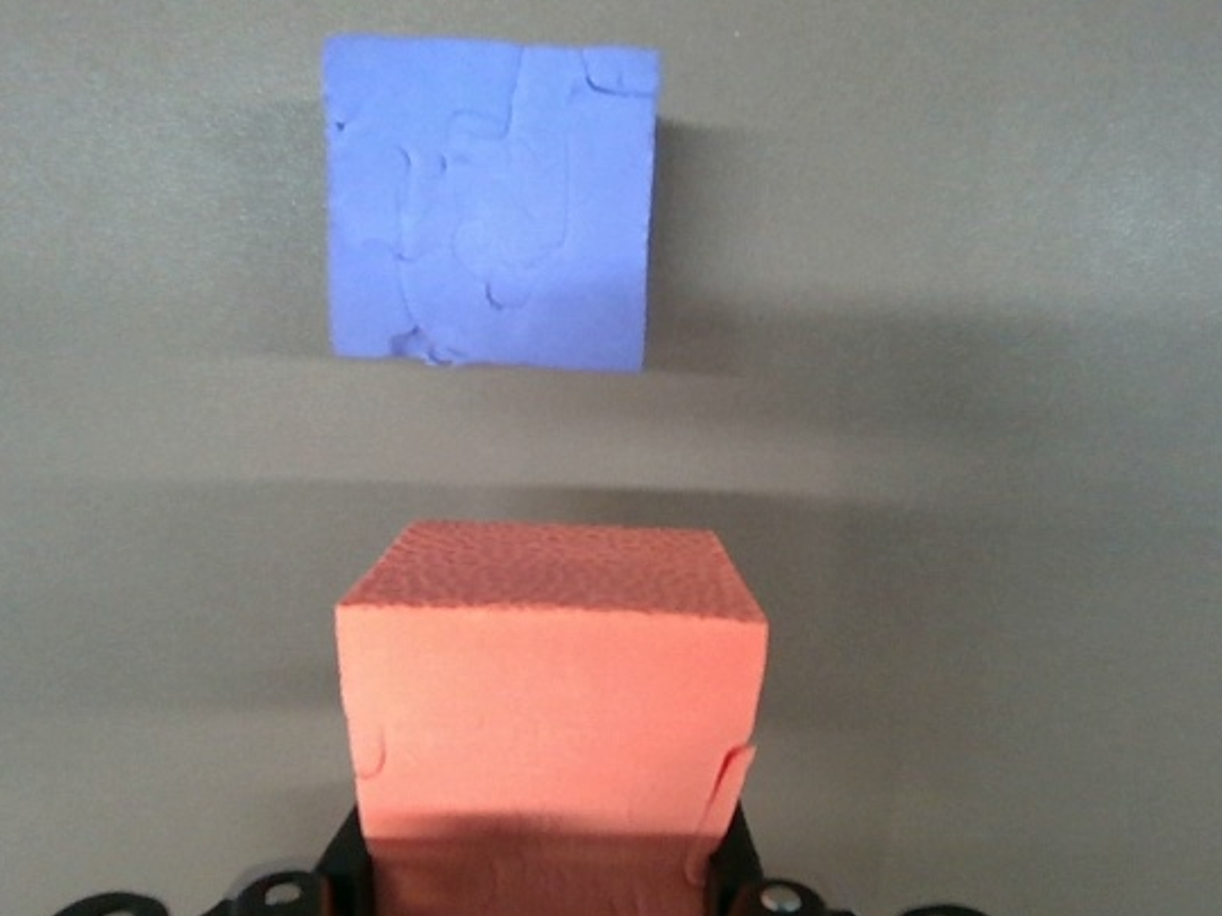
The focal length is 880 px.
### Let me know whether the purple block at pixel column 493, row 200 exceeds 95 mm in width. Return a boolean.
False

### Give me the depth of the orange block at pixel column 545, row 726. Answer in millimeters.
Approx. 121 mm

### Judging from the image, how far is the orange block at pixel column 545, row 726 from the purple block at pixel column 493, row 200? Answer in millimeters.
Approx. 102 mm

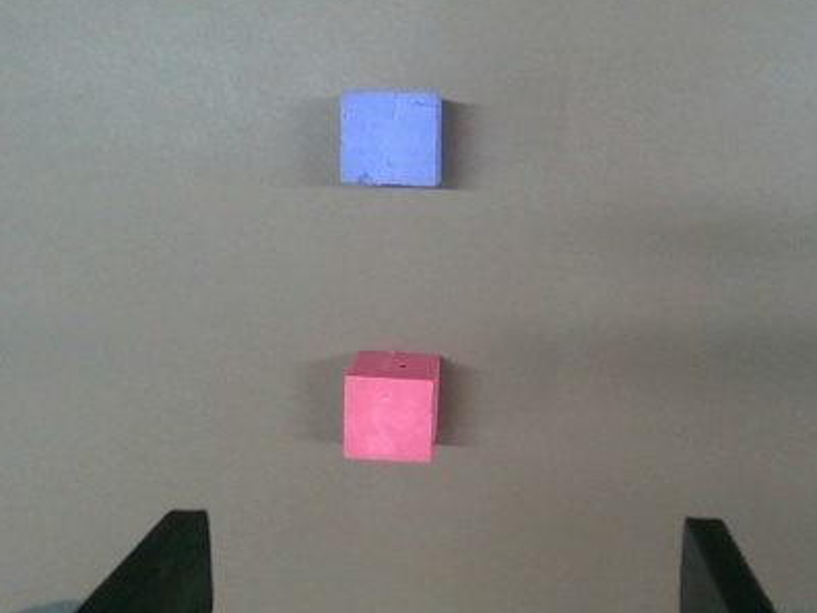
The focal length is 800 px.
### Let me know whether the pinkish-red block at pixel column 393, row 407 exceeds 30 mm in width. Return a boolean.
True

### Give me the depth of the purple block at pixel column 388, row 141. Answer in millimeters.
Approx. 512 mm

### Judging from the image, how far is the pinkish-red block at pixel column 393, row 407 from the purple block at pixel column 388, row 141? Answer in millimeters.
Approx. 177 mm

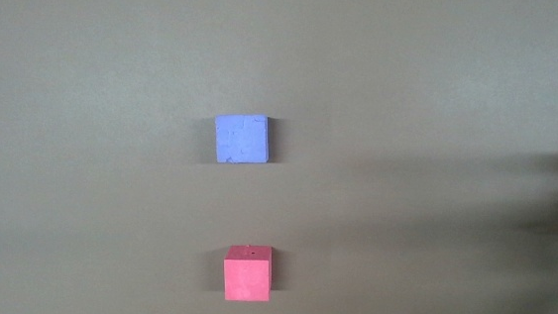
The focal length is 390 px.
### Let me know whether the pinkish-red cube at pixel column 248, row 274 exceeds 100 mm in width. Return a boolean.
False

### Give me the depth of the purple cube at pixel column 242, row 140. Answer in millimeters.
Approx. 479 mm

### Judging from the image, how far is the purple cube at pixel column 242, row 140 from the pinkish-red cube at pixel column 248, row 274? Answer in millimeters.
Approx. 178 mm

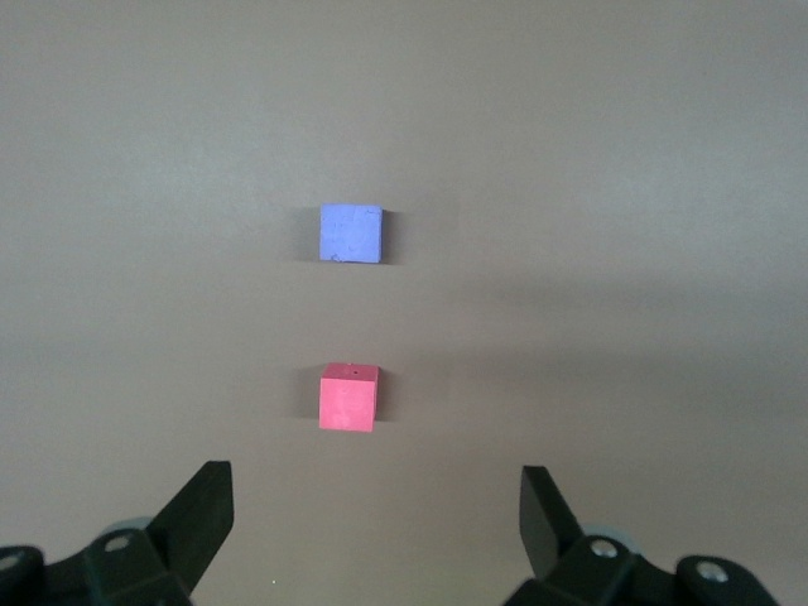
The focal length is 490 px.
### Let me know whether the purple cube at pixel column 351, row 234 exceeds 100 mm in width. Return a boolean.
False

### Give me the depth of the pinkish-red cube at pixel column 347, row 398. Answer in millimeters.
Approx. 538 mm

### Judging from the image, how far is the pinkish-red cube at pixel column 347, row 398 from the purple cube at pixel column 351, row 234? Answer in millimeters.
Approx. 178 mm

